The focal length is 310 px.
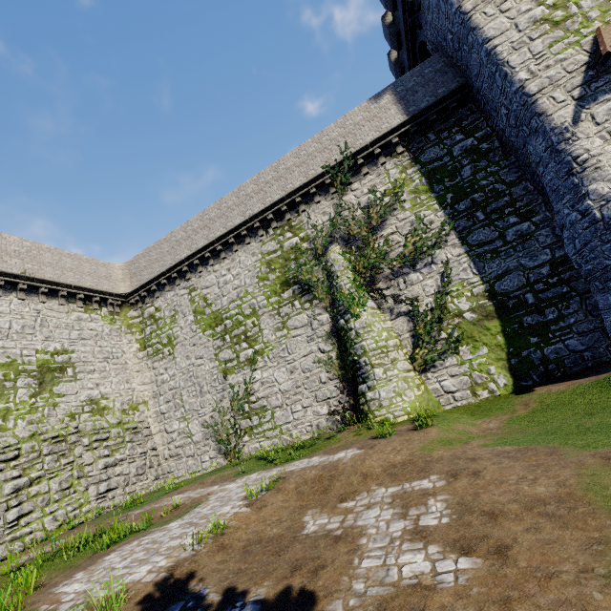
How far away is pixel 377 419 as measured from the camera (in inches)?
526

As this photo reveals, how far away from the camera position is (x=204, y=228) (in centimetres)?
2020

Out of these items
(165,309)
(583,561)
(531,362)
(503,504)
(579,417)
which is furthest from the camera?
(165,309)

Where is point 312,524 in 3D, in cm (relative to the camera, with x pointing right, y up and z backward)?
(16, -496, -691)

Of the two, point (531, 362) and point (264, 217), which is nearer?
point (531, 362)

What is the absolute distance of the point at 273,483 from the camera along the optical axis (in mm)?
10000

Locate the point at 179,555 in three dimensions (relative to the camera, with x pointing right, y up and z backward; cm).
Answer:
(-273, -542, -664)

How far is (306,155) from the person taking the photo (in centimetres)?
1789

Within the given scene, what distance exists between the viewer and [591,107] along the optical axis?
415 inches

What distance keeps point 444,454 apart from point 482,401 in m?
5.94

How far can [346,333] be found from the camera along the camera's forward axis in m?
14.8

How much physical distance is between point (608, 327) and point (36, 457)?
948 inches

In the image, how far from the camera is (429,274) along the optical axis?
1468cm

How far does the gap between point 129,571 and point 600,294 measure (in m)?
16.0

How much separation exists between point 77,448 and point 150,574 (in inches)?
516

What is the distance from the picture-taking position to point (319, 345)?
1634cm

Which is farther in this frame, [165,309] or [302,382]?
[165,309]

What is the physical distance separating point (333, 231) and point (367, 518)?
13352 mm

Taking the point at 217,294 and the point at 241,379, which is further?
the point at 217,294

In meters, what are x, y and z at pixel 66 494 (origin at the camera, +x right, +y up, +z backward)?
(-11.11, -8.76, -14.19)

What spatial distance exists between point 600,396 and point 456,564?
28.2ft

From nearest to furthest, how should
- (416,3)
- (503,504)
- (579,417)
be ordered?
(503,504) → (579,417) → (416,3)

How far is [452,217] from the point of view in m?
14.6
